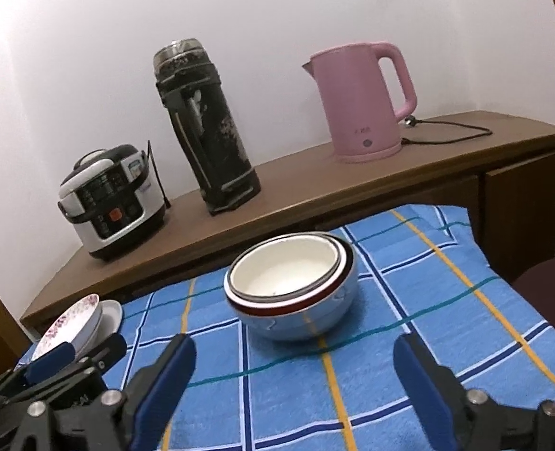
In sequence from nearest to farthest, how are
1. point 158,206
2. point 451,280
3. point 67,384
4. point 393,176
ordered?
1. point 67,384
2. point 451,280
3. point 393,176
4. point 158,206

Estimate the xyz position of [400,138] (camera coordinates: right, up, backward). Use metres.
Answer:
(0.246, 0.183, -0.537)

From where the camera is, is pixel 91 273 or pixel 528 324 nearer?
pixel 528 324

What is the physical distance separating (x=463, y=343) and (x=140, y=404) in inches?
9.21

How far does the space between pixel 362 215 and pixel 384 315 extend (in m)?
0.232

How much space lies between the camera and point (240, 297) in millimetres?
236

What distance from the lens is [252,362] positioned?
10.08 inches

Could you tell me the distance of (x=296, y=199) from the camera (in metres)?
0.463

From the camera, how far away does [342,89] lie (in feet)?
1.624

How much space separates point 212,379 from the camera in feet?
0.822

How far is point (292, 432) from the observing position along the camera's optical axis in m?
0.177

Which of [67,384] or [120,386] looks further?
[120,386]

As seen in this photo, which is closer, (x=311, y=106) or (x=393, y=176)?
(x=393, y=176)

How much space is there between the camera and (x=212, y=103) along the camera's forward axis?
47.3cm

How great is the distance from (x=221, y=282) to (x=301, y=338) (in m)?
0.194

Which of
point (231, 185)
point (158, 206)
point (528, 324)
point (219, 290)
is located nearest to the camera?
point (528, 324)

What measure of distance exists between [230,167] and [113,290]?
316 mm

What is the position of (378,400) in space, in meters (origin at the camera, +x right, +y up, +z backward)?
(0.075, -0.128, -0.177)

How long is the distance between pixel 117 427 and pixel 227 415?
18.3cm

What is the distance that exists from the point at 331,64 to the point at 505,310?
0.483 meters

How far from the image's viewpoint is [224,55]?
0.691 metres

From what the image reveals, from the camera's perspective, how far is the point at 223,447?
17.8 cm

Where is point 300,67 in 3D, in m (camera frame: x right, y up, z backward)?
(0.058, 0.439, -0.717)
